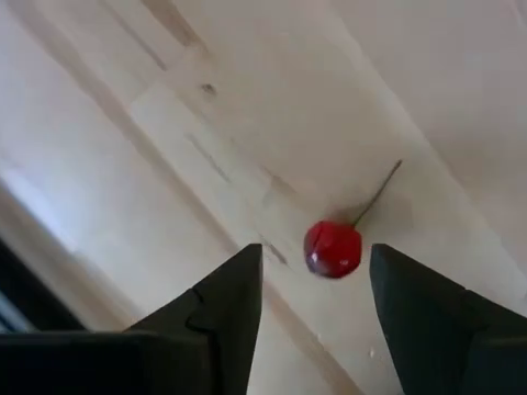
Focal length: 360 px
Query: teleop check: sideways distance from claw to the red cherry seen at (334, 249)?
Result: Right by 0.6 centimeters
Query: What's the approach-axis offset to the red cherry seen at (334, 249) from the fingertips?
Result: 2.2 centimeters
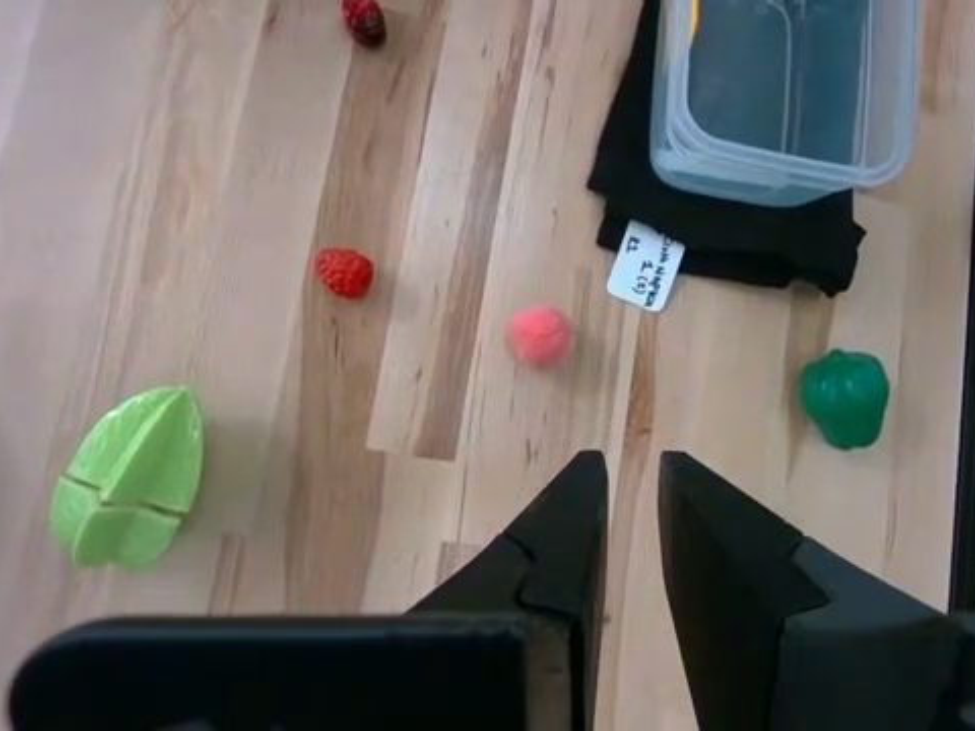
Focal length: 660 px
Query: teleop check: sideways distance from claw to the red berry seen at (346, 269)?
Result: Left by 12.3 centimeters
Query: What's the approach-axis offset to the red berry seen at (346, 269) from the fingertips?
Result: 21.3 centimeters
